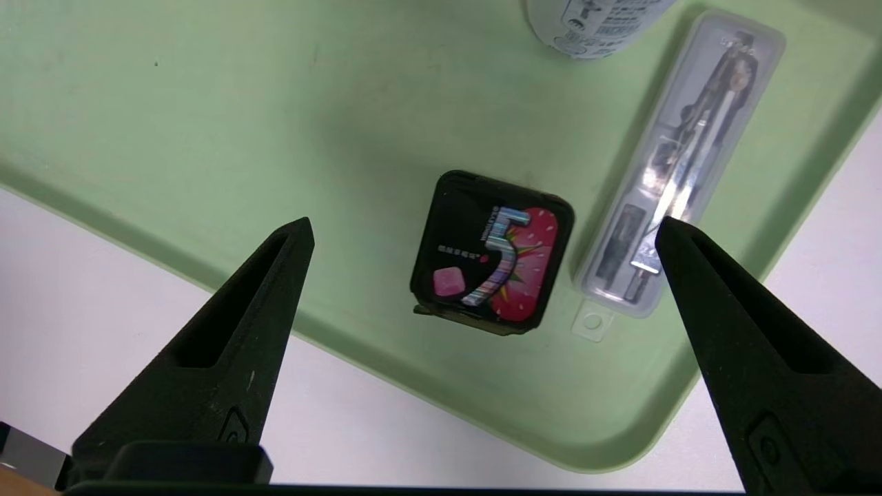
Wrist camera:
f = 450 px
Between the case and the box, the one closer to the camera is the box.
Width-wise, the box comes in at 41 mm.
